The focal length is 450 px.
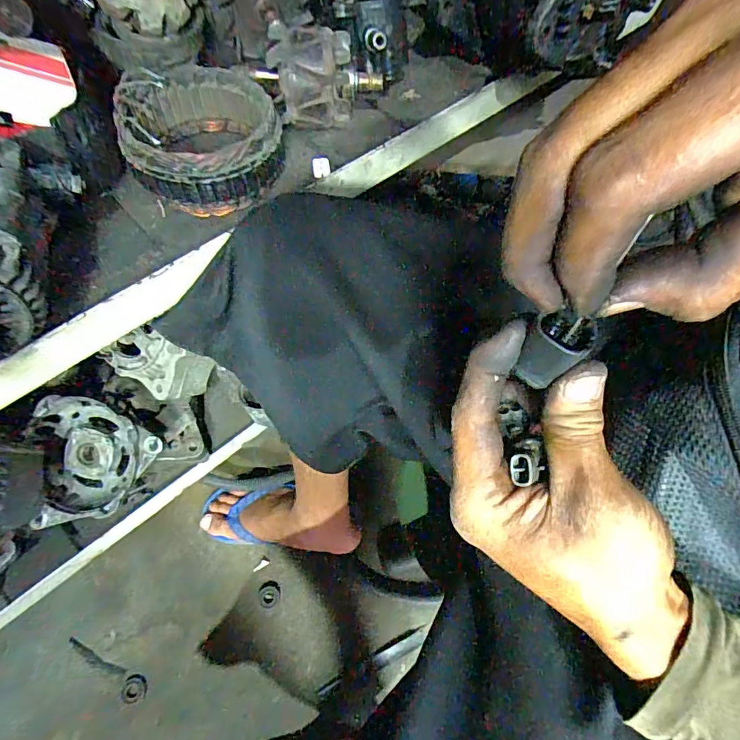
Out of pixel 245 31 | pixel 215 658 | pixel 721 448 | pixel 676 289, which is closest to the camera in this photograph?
pixel 676 289

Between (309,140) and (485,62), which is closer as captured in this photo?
(309,140)

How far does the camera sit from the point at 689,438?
251mm

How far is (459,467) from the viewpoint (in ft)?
0.63

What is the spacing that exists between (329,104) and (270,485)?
1.682ft

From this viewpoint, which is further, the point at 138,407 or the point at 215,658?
the point at 215,658

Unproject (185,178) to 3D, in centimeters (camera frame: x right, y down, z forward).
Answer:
(-14.4, -14.9, 37.4)

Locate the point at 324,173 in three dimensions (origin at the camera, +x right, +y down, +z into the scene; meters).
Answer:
(-0.042, -0.183, 0.441)

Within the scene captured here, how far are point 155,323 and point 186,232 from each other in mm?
85

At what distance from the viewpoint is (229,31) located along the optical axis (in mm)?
488

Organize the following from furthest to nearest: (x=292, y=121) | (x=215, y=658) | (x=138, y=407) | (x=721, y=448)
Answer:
(x=215, y=658) → (x=138, y=407) → (x=292, y=121) → (x=721, y=448)

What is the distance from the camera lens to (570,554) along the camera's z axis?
17.5 centimetres

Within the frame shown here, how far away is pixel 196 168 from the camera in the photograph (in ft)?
1.21

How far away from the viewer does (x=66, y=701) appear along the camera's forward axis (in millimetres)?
601

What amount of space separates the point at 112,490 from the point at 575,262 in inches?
22.78

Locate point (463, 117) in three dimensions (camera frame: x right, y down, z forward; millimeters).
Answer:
(102, -269, 504)

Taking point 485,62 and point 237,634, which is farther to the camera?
point 237,634

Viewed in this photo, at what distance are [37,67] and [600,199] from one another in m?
0.40

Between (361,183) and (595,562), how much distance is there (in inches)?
15.34

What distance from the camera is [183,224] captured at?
41.3 centimetres

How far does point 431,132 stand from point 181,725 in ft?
2.60

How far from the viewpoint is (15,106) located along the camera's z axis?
0.34 meters

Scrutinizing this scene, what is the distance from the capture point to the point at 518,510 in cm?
18.6
